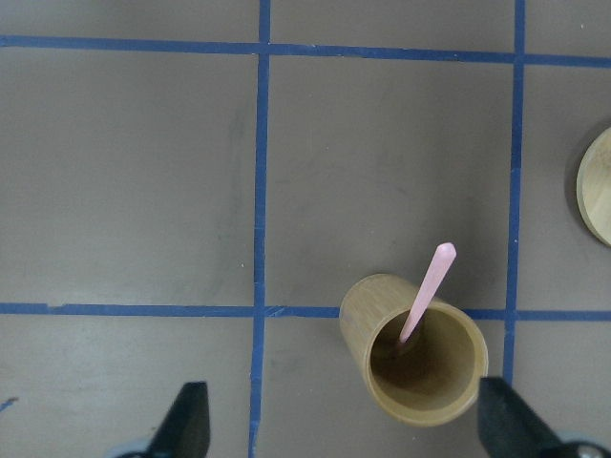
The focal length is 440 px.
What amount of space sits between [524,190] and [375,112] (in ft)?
0.518

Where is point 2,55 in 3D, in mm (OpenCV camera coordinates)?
(-269, -153, 388)

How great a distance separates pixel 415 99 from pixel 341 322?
0.704 ft

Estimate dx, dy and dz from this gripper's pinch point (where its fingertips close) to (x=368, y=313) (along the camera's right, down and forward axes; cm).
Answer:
(3.2, 0.3, 15.7)

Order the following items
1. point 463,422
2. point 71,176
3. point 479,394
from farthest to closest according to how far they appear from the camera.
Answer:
point 463,422
point 71,176
point 479,394

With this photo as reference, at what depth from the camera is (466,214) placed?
1.356 feet

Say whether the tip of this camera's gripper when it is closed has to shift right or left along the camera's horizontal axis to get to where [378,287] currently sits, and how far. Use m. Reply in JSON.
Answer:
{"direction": "right", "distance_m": 0.045}

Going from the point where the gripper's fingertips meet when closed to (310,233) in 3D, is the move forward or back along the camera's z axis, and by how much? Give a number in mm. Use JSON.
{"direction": "forward", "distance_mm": 247}

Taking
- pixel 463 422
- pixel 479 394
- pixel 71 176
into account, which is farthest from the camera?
pixel 463 422

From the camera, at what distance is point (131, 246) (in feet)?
1.313

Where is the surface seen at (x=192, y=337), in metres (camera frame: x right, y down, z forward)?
(-0.105, 0.099, 0.406)

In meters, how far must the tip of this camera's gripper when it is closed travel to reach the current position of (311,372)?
0.264

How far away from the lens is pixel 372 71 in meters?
0.404

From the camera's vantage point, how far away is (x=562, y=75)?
41.2cm

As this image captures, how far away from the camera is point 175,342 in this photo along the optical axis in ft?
1.330

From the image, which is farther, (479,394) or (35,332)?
(35,332)

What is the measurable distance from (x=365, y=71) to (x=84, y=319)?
1.114 feet

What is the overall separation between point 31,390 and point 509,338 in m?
0.445

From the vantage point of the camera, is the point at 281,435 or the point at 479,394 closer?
the point at 479,394

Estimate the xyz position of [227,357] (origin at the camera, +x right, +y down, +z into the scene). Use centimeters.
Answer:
(-7.3, 11.8, 40.8)

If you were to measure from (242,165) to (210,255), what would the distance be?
86 mm

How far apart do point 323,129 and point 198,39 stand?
0.449 feet

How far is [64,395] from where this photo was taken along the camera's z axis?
40.3 cm

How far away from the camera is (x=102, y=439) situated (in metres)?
0.406

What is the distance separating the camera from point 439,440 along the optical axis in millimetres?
422

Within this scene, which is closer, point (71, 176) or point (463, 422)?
point (71, 176)

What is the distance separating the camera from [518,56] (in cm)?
41.0
